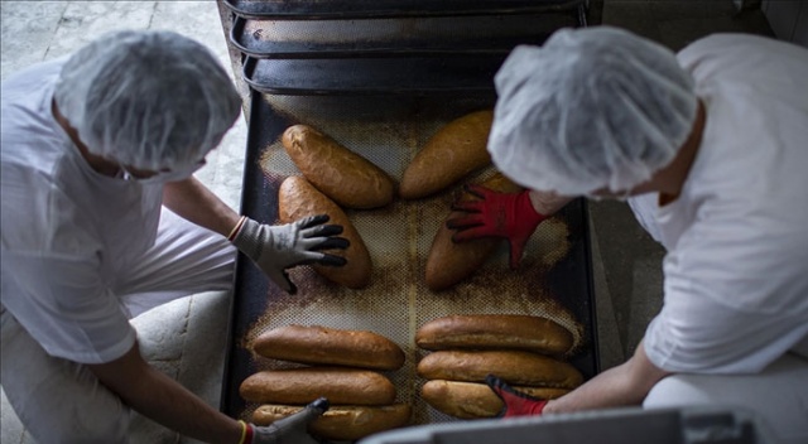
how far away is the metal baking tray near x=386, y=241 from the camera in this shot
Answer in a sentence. I'd say 7.1 feet.
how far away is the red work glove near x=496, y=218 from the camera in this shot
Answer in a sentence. I'd say 6.8 feet.
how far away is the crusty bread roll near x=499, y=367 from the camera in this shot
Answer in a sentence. I'd say 6.5 feet.
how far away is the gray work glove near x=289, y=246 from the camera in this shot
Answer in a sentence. I'd say 6.8 feet.
